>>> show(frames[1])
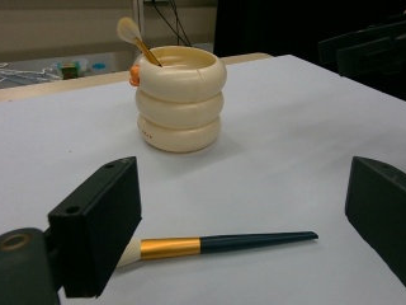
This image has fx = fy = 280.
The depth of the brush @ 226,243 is 8.7 inches.
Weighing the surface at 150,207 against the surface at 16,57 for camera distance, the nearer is the surface at 150,207.
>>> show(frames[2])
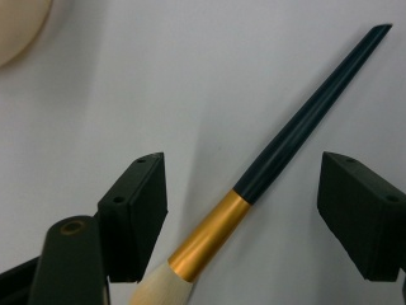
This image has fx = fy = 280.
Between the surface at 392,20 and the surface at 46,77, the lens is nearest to the surface at 392,20.
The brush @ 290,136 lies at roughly 4.8 inches from the camera.
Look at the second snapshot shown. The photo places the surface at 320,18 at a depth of 5.0 inches.
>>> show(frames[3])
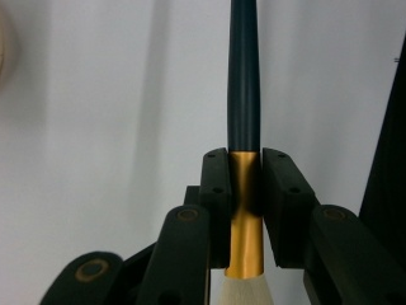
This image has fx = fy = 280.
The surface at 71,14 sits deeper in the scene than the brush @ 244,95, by 3.8 inches.
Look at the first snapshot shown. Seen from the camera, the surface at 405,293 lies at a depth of 7.9 inches.
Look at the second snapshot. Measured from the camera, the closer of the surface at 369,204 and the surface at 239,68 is the surface at 369,204.
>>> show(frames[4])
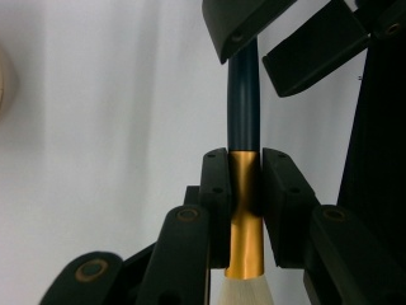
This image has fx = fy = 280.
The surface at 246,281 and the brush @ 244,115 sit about 2.2 inches from each other.
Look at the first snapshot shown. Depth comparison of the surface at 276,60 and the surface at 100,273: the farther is the surface at 276,60.
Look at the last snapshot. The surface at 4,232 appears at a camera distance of 8.9 inches.
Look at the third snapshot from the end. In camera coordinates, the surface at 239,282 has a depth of 5.2 inches.
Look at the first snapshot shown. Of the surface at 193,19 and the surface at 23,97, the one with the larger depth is the surface at 193,19.
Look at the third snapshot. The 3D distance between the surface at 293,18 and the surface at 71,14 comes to 5.7 inches.
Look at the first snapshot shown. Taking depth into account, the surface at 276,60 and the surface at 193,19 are 49.6 inches apart.
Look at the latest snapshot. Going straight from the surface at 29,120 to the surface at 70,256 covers 4.4 inches.
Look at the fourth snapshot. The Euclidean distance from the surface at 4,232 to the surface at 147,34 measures 7.4 inches.
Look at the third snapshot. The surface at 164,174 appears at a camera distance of 7.9 inches.
